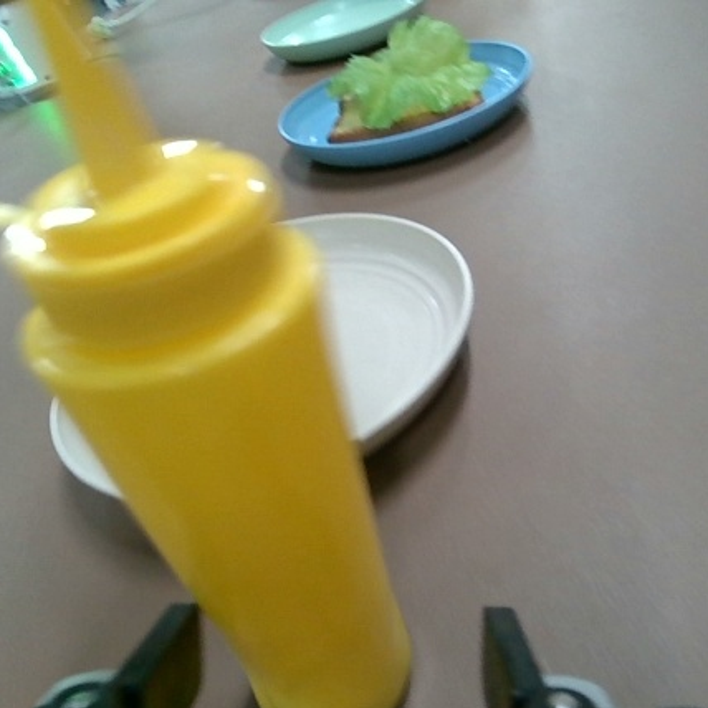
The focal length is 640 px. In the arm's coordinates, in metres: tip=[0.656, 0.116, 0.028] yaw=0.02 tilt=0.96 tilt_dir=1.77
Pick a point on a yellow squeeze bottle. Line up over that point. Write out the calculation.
Yellow squeeze bottle: pixel (172, 331)
Spot straight below the gripper: (345, 632)
Offset right in the image ≈ 0.008 m (measured in the arm's xy plane; from this camera angle, the point appears left of the landing spot)
Offset up in the image ≈ -0.010 m (measured in the arm's xy plane; from this camera angle, the point appears above the landing spot)
Image right, in the arm's axes = (cos(yaw), sin(yaw)) = (cos(0.02), sin(0.02)) = (1.000, 0.020)
Image up, in the arm's axes = (-sin(yaw), cos(yaw)) = (-0.020, 1.000)
Move = offset right × image right + offset up × image up = 0.008 × (1.000, 0.020) + (-0.010) × (-0.020, 1.000) = (0.008, -0.010) m
Target = tip + move = (0.656, 0.116) + (0.008, -0.010) = (0.664, 0.106) m
Distance to move = √(0.008² + (-0.010)²) = 0.013 m
Already lined up (within 0.02 m)? 0.013 < 0.02, so yes
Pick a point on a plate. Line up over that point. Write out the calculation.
Plate: pixel (396, 277)
Spot straight below the gripper: (345, 632)
Offset right in the image ≈ 0.012 m
Offset up in the image ≈ 0.200 m
Image right, in the arm's axes = (cos(yaw), sin(yaw)) = (cos(0.02), sin(0.02)) = (1.000, 0.020)
Image up, in the arm's axes = (-sin(yaw), cos(yaw)) = (-0.020, 1.000)
Move = offset right × image right + offset up × image up = 0.012 × (1.000, 0.020) + 0.200 × (-0.020, 1.000) = (0.008, 0.200) m
Target = tip + move = (0.656, 0.116) + (0.008, 0.200) = (0.664, 0.316) m
Distance to move = √(0.008² + 0.200²) = 0.200 m
Already lined up (within 0.02 m)? 0.200 ≥ 0.02, so no
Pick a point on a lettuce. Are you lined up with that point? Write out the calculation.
Lettuce: pixel (425, 70)
Spot straight below the gripper: (345, 632)
Offset right in the image ≈ 0.047 m
Offset up in the image ≈ 0.427 m
Image right, in the arm's axes = (cos(yaw), sin(yaw)) = (cos(0.02), sin(0.02)) = (1.000, 0.020)
Image up, in the arm's axes = (-sin(yaw), cos(yaw)) = (-0.020, 1.000)
Move = offset right × image right + offset up × image up = 0.047 × (1.000, 0.020) + 0.427 × (-0.020, 1.000) = (0.038, 0.428) m
Target = tip + move = (0.656, 0.116) + (0.038, 0.428) = (0.694, 0.544) m
Distance to move = √(0.038² + 0.428²) = 0.430 m
Lined up (within 0.02 m)? 0.430 ≥ 0.02, so no
